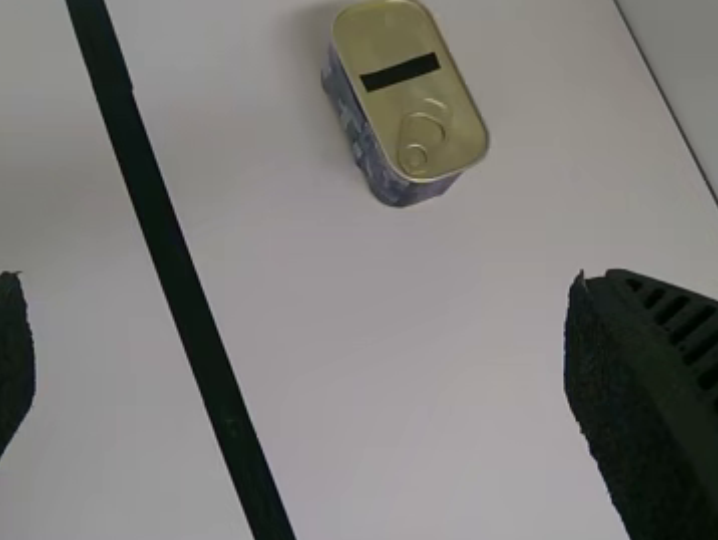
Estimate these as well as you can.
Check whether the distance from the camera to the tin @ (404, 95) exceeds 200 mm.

yes

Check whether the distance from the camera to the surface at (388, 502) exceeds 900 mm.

no

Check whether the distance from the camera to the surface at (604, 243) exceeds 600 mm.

no

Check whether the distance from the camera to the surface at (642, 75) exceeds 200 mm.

yes

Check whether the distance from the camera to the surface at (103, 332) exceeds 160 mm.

yes

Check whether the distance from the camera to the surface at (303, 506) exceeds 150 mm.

yes

